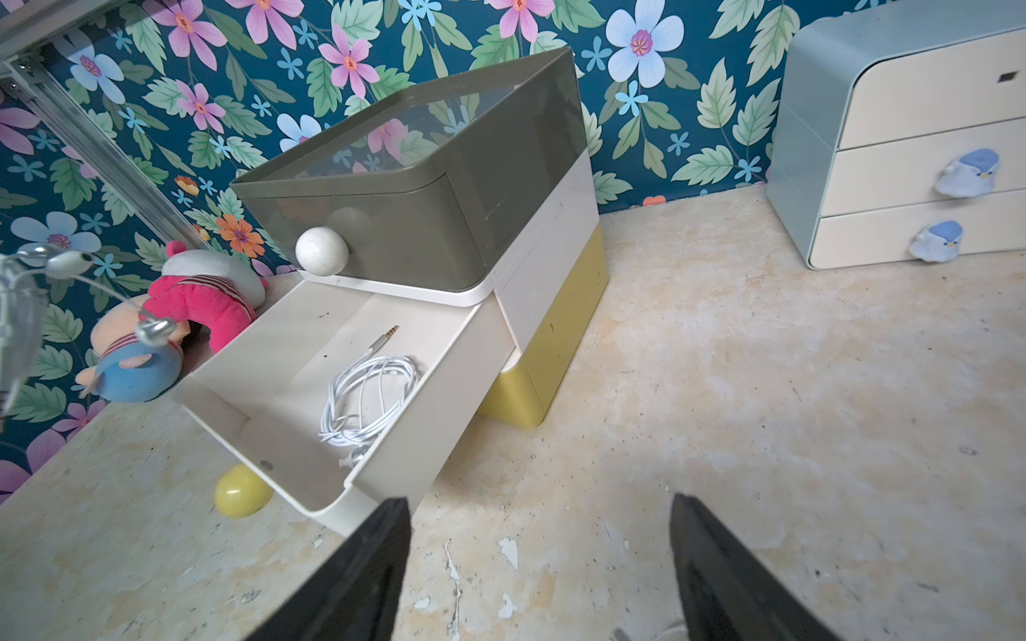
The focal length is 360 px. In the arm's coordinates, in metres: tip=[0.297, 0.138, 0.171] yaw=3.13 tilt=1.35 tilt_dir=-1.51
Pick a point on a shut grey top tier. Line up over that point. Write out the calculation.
Shut grey top tier: at (387, 221)
Spot straight below the gripper: below the picture
Error right in the picture ≈ -0.074 m
Error up in the picture ≈ 0.139 m
Picture right, in the arm's axes = (cos(yaw), sin(yaw)) = (cos(3.13), sin(3.13)) = (-1.000, 0.012)
Picture up, in the arm's axes = (-sin(yaw), cos(yaw)) = (-0.012, -1.000)
Move = error right · picture right + error up · picture up = -0.074 · (-1.000, 0.012) + 0.139 · (-0.012, -1.000) = (0.072, -0.140) m
Target = tip + move = (0.297, 0.138) + (0.072, -0.140) = (0.369, -0.002) m
Distance to move = √(0.072² + (-0.140)²) = 0.157 m
Already lined up (within 0.02 m)? 0.157 ≥ 0.02, so no
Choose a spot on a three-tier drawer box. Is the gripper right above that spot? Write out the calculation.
Three-tier drawer box: at (533, 184)
Spot straight below the gripper: below the picture
Error right in the picture ≈ 0.001 m
Error up in the picture ≈ 0.204 m
Picture right, in the arm's axes = (cos(yaw), sin(yaw)) = (cos(3.13), sin(3.13)) = (-1.000, 0.012)
Picture up, in the arm's axes = (-sin(yaw), cos(yaw)) = (-0.012, -1.000)
Move = error right · picture right + error up · picture up = 0.001 · (-1.000, 0.012) + 0.204 · (-0.012, -1.000) = (-0.003, -0.204) m
Target = tip + move = (0.297, 0.138) + (-0.003, -0.204) = (0.294, -0.066) m
Distance to move = √((-0.003)² + (-0.204)²) = 0.204 m
Lined up (within 0.02 m)? 0.204 ≥ 0.02, so no
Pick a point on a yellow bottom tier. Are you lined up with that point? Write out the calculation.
Yellow bottom tier: at (560, 333)
Spot straight below the gripper: below the picture
Error right in the picture ≈ -0.009 m
Error up in the picture ≈ 0.192 m
Picture right, in the arm's axes = (cos(yaw), sin(yaw)) = (cos(3.13), sin(3.13)) = (-1.000, 0.012)
Picture up, in the arm's axes = (-sin(yaw), cos(yaw)) = (-0.012, -1.000)
Move = error right · picture right + error up · picture up = -0.009 · (-1.000, 0.012) + 0.192 · (-0.012, -1.000) = (0.007, -0.192) m
Target = tip + move = (0.297, 0.138) + (0.007, -0.192) = (0.304, -0.054) m
Distance to move = √(0.007² + (-0.192)²) = 0.192 m
Lined up (within 0.02 m)? 0.192 ≥ 0.02, so no
